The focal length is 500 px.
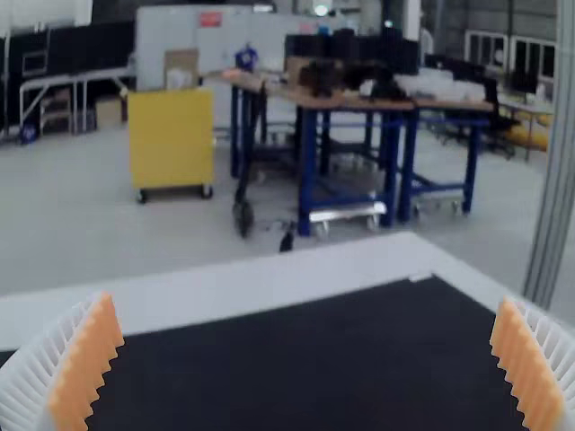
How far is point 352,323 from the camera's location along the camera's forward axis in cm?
90.5

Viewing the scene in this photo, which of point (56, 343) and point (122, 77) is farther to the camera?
point (122, 77)

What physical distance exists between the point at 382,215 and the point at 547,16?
13.866 feet

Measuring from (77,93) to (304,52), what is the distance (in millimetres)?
3540

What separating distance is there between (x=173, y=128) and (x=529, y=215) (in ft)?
9.633

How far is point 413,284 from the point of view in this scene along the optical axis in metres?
1.070

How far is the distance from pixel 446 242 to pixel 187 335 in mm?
2644

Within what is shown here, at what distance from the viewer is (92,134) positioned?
587.2 centimetres

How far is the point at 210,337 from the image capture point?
83.6 cm

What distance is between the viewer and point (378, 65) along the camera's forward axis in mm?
3339

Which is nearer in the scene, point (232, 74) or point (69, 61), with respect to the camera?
point (232, 74)

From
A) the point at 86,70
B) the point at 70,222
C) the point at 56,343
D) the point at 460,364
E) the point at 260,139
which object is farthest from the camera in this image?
the point at 86,70

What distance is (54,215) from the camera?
3.225 meters

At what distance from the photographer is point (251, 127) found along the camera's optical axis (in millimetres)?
4086

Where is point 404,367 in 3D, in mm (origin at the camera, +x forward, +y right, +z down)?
(782, 157, 238)

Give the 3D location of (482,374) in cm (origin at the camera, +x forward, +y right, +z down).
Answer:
(75.7, 29.0, 25.4)

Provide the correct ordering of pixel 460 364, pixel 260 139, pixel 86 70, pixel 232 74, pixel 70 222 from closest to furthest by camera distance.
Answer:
pixel 460 364 → pixel 70 222 → pixel 232 74 → pixel 260 139 → pixel 86 70

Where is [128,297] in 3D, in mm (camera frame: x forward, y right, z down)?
(933, -367, 148)

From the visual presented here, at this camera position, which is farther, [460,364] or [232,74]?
[232,74]

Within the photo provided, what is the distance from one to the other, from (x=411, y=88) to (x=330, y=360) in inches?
114.70

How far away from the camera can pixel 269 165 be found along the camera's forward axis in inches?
182.28

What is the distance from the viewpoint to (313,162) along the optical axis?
3.292m

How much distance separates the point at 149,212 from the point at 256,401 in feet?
9.667
